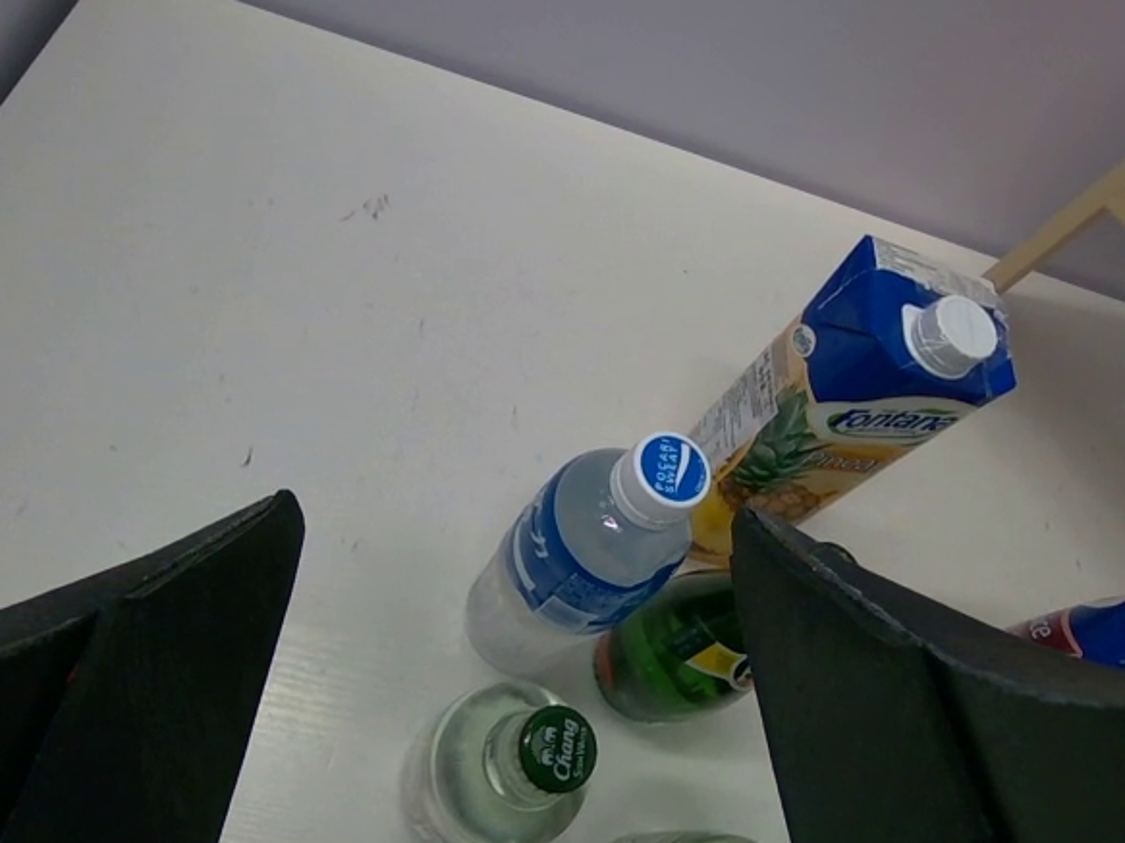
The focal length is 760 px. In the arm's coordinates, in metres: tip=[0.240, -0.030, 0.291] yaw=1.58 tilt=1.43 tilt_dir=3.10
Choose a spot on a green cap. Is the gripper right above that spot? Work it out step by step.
Green cap: pixel (556, 747)
Going straight down, the gripper lands at: (359, 734)
Offset right in the picture ≈ 0.048 m
Offset up in the picture ≈ -0.025 m
Picture right, in the arm's axes = (cos(yaw), sin(yaw)) = (cos(1.58), sin(1.58)) = (-0.009, 1.000)
Picture up, in the arm's axes = (-sin(yaw), cos(yaw)) = (-1.000, -0.009)
Move = offset right × picture right + offset up × picture up = 0.048 × (-0.009, 1.000) + (-0.025) × (-1.000, -0.009) = (0.025, 0.048) m
Goal = tip + move = (0.240, -0.030) + (0.025, 0.048) = (0.265, 0.018) m
Distance to move = √(0.025² + 0.048²) = 0.054 m
Lined up (within 0.02 m)? 0.054 ≥ 0.02, so no
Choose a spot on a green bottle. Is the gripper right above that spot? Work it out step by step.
Green bottle: pixel (672, 664)
Going straight down, the gripper lands at: (359, 734)
Offset right in the picture ≈ 0.130 m
Offset up in the picture ≈ 0.025 m
Picture right, in the arm's axes = (cos(yaw), sin(yaw)) = (cos(1.58), sin(1.58)) = (-0.009, 1.000)
Picture up, in the arm's axes = (-sin(yaw), cos(yaw)) = (-1.000, -0.009)
Move = offset right × picture right + offset up × picture up = 0.130 × (-0.009, 1.000) + 0.025 × (-1.000, -0.009) = (-0.026, 0.130) m
Goal = tip + move = (0.240, -0.030) + (-0.026, 0.130) = (0.214, 0.100) m
Distance to move = √((-0.026)² + 0.130²) = 0.133 m
Lined up (within 0.02 m)? 0.133 ≥ 0.02, so no
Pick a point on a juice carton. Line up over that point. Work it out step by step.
Juice carton: pixel (896, 352)
Going straight down, the gripper lands at: (359, 734)
Offset right in the picture ≈ 0.169 m
Offset up in the picture ≈ 0.118 m
Picture right, in the arm's axes = (cos(yaw), sin(yaw)) = (cos(1.58), sin(1.58)) = (-0.009, 1.000)
Picture up, in the arm's axes = (-sin(yaw), cos(yaw)) = (-1.000, -0.009)
Move = offset right × picture right + offset up × picture up = 0.169 × (-0.009, 1.000) + 0.118 × (-1.000, -0.009) = (-0.120, 0.168) m
Goal = tip + move = (0.240, -0.030) + (-0.120, 0.168) = (0.120, 0.138) m
Distance to move = √((-0.120)² + 0.168²) = 0.206 m
Lined up before the move (within 0.02 m)? 0.206 ≥ 0.02, so no
